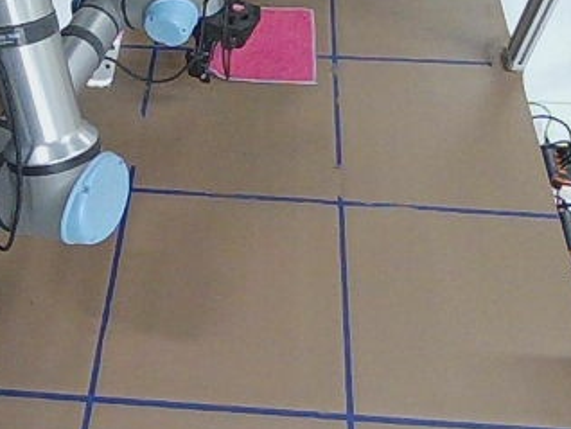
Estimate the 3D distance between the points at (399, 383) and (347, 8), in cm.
91.8
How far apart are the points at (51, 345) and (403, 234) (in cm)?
64.2
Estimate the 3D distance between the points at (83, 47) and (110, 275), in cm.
38.7
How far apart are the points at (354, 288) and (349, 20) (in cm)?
71.4
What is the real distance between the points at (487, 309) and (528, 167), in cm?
33.9
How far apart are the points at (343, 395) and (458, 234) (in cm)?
38.2
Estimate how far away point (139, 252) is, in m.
1.177
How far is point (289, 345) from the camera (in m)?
1.074
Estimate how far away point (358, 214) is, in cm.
122.3
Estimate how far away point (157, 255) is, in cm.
117.3
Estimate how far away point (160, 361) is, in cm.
106.1
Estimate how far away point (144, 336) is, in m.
1.085
